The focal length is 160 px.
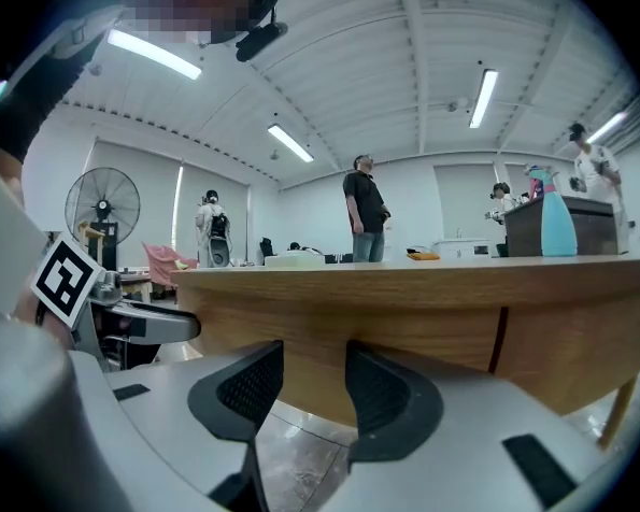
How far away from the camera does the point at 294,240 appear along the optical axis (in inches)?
166.61

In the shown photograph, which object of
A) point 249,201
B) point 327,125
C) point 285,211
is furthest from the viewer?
point 285,211

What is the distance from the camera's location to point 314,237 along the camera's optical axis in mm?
3987

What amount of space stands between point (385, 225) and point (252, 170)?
332.3cm

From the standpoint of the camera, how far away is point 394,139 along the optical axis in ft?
8.742

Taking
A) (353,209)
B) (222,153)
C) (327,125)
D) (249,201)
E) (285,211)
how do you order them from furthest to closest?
(285,211), (249,201), (222,153), (327,125), (353,209)

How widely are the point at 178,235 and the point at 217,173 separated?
149.7 cm

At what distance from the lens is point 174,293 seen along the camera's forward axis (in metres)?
2.008

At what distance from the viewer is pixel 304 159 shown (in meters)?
2.868

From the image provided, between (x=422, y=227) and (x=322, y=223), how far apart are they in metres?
2.222

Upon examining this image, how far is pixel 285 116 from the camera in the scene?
82.98 inches

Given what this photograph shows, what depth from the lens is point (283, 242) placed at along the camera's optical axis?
14.319ft

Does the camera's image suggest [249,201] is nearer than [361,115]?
No

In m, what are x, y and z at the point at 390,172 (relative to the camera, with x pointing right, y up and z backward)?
(1.546, 1.835, -3.209)

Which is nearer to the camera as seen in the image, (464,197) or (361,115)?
(361,115)

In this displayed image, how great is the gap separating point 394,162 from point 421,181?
2.343ft

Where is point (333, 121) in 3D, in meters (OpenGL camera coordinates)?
(0.235, 2.254, -2.293)

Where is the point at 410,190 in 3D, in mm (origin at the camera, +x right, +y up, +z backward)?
(1878, 1373, -3043)

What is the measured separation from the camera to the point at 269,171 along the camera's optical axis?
3.756 meters

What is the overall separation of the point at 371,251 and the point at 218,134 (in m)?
3.201

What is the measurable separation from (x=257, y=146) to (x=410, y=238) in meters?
3.539

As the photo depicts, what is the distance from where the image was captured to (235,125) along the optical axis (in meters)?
2.139

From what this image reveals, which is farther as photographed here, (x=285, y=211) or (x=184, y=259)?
(x=285, y=211)
